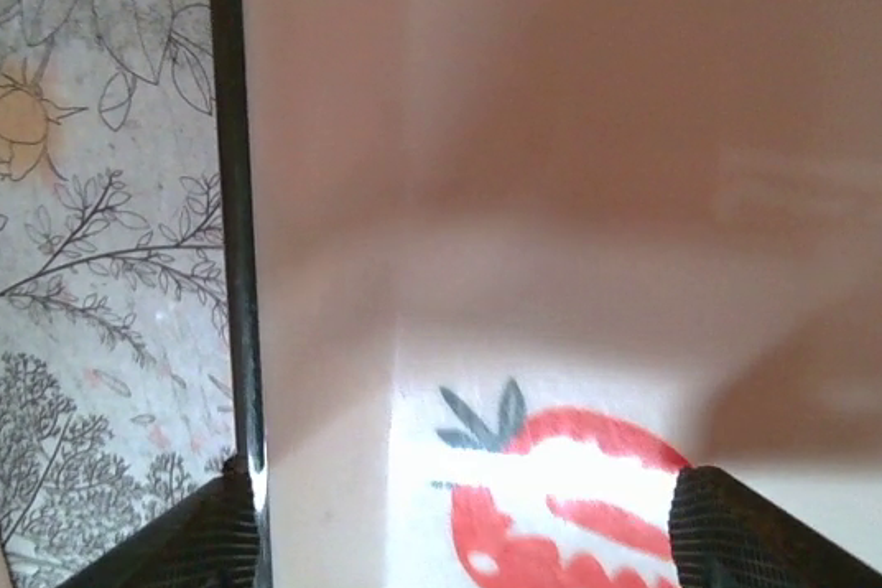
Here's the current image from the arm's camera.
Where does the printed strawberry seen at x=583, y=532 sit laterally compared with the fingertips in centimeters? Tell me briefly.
Something like 2 centimeters to the right.

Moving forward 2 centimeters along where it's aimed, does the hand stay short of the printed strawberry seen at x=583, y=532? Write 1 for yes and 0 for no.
0

